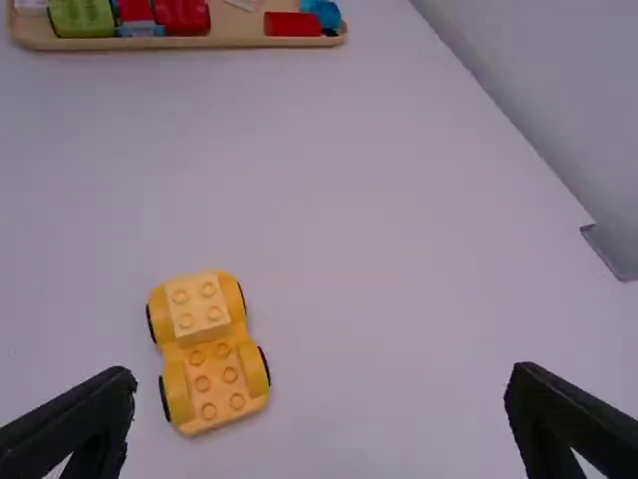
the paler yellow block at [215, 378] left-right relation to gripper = left
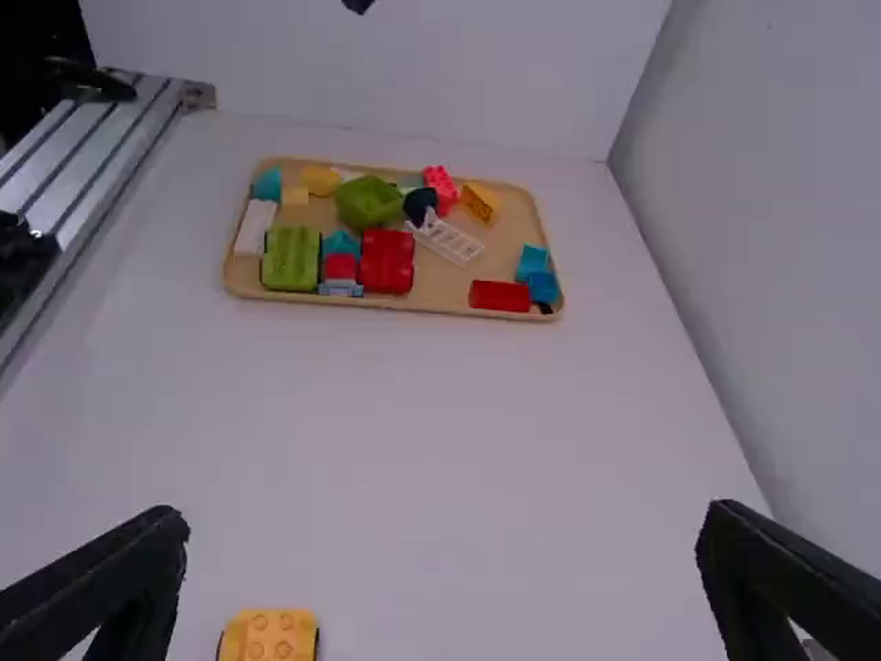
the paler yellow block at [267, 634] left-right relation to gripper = left
